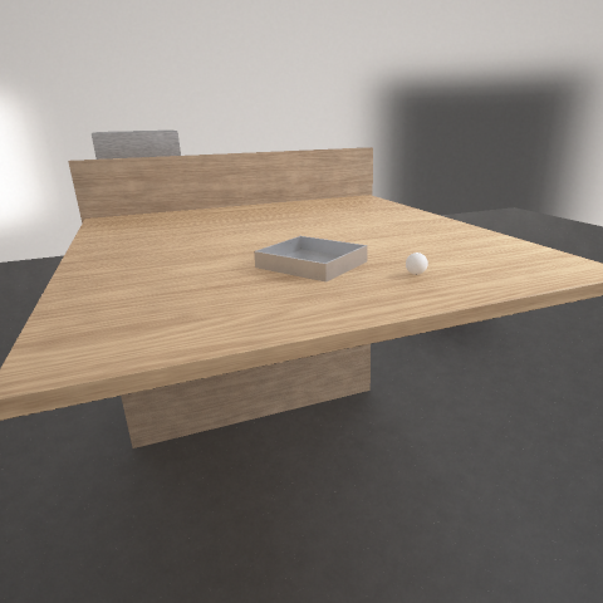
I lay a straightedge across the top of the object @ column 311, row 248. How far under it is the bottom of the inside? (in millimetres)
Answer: 32
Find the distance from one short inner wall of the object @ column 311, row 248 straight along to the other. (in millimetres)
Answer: 173
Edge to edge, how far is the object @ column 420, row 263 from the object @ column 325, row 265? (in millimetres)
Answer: 105
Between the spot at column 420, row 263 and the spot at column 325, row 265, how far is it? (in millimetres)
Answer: 180
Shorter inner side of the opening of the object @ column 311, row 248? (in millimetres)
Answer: 150
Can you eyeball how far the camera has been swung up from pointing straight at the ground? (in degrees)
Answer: 69
